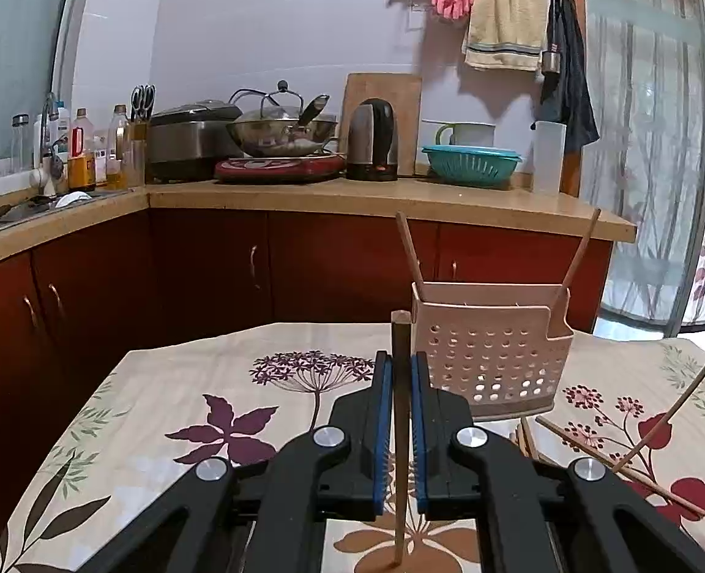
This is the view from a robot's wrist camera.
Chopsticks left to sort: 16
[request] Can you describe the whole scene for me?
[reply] A black gripper holds a wooden chopstick upright above a table with a floral cloth, near a pinkish perforated basket with two more sticks poking out of it. More sticks lie on the cloth to the right. Behind the table is a tan counter over dark red cabinets, holding bottles, a cooker, a pan, a kettle and a teal basket.
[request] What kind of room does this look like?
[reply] A kitchen
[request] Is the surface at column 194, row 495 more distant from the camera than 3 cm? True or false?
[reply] true
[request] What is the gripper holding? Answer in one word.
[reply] Chopstick
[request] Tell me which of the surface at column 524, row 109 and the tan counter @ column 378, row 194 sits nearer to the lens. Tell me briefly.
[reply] The tan counter @ column 378, row 194 is nearer.
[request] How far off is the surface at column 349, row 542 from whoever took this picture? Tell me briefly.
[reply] Maybe 25.5 cm.
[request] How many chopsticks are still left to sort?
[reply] 16 chopsticks
